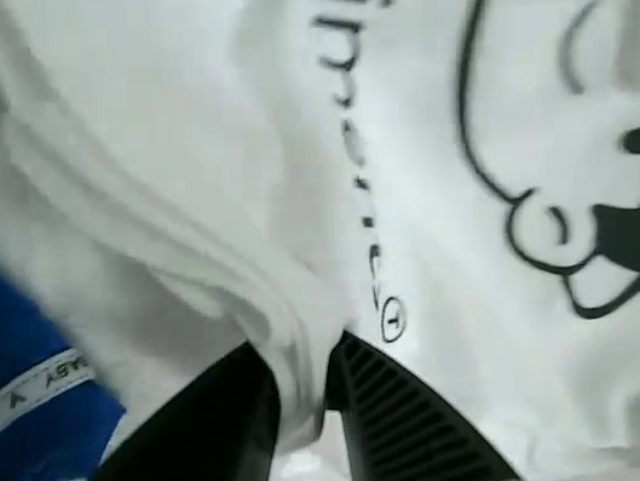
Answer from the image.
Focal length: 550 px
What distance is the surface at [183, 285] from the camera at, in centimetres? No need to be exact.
about 15 centimetres
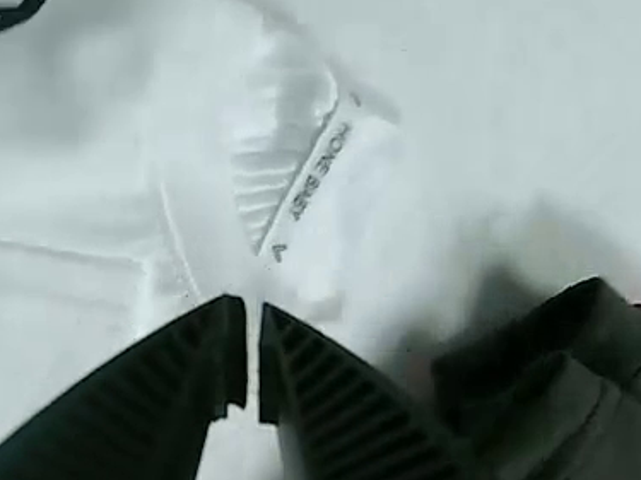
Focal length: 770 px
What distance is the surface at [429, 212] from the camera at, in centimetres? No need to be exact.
about 23 centimetres
